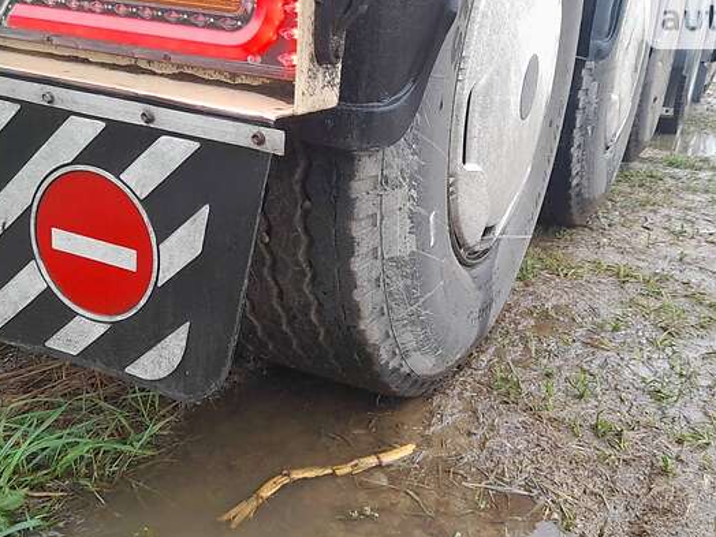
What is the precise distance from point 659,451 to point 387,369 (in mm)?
613

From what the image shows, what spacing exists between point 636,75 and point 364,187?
227cm

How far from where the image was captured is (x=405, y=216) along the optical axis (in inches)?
46.1

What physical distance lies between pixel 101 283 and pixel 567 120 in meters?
1.58

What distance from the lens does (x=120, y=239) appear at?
36.9 inches

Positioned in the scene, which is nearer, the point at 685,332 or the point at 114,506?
the point at 114,506

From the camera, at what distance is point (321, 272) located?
114 cm

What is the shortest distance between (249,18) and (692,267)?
7.14 ft

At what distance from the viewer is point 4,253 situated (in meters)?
1.02

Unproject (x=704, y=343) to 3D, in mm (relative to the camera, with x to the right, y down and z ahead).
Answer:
(890, 193, 2022)

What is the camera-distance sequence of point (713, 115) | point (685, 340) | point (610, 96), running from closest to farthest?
point (685, 340), point (610, 96), point (713, 115)

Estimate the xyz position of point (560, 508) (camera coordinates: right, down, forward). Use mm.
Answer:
(350, 415, 1354)

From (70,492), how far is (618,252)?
1.99 meters

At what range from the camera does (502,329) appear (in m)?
1.98

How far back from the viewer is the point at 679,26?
3.46m

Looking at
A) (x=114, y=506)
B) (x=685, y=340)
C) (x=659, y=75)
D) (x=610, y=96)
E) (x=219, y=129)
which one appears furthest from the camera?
(x=659, y=75)

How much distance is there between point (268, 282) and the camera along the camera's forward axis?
1190 mm

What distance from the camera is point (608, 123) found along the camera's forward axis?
8.52 feet

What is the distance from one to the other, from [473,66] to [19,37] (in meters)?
0.72

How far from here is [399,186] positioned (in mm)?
1137

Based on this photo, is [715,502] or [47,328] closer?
[47,328]

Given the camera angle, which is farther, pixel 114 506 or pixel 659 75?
pixel 659 75

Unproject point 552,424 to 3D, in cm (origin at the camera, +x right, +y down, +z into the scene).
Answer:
(40, 32, 159)
